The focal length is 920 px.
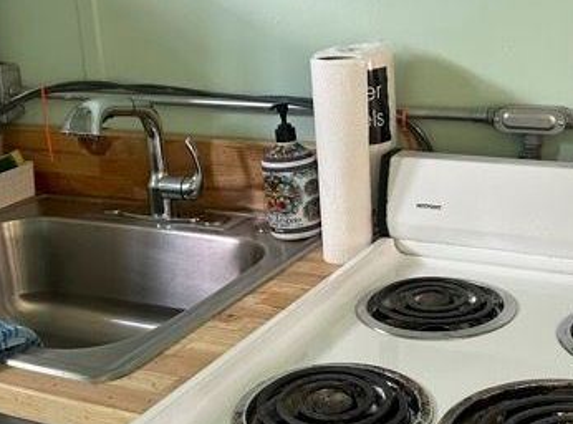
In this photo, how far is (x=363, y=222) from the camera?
1.33m

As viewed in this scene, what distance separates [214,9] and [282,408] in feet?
2.67

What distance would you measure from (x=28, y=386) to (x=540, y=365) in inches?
22.5

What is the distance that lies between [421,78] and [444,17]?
103 millimetres

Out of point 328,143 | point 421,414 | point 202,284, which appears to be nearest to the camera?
point 421,414

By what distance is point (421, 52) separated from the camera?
1401 millimetres

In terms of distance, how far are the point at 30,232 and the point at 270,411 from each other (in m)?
0.86

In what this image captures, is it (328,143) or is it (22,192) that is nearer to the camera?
(328,143)

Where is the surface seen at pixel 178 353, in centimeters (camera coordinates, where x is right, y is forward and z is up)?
(-13, 109, -17)

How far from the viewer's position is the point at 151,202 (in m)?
1.63

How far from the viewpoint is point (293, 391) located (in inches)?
39.7

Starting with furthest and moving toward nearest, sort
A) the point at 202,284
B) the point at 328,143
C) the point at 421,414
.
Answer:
the point at 202,284 > the point at 328,143 > the point at 421,414

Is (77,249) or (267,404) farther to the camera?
(77,249)

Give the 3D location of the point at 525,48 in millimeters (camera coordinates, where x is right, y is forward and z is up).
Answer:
(352, 1319, 240)

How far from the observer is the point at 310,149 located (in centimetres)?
142

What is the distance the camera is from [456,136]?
141cm

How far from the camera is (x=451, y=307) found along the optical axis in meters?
1.18

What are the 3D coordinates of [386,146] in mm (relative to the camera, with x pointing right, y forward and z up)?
(151, 1365, 98)

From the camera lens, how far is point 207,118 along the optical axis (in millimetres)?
1635

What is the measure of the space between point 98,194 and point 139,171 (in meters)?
0.11

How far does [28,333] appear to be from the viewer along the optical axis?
3.83 ft

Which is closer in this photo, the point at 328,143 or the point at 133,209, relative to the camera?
the point at 328,143

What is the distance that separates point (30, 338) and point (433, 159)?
23.5 inches
